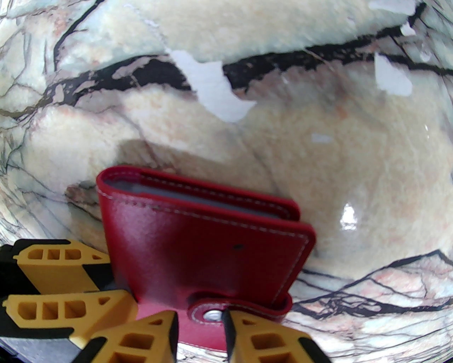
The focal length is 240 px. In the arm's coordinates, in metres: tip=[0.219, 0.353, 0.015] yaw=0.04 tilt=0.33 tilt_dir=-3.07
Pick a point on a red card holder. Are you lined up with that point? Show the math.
Red card holder: at (197, 249)
Going straight down, the gripper lands at: (210, 301)
Offset right in the picture: about -0.005 m
Offset up in the picture: about 0.031 m
Picture right, in the arm's axes = (cos(yaw), sin(yaw)) = (cos(0.04), sin(0.04)) = (0.999, 0.040)
Picture up, in the arm's axes = (-sin(yaw), cos(yaw)) = (-0.040, 0.999)
Move = offset right * picture right + offset up * picture up = -0.005 * (0.999, 0.040) + 0.031 * (-0.040, 0.999) = (-0.006, 0.031) m
Target = tip + move = (0.219, 0.353) + (-0.006, 0.031) = (0.213, 0.384) m
Length of the move = sqrt((-0.006)^2 + 0.031^2) = 0.032 m
Lined up (within 0.02 m)? 0.032 >= 0.02, so no
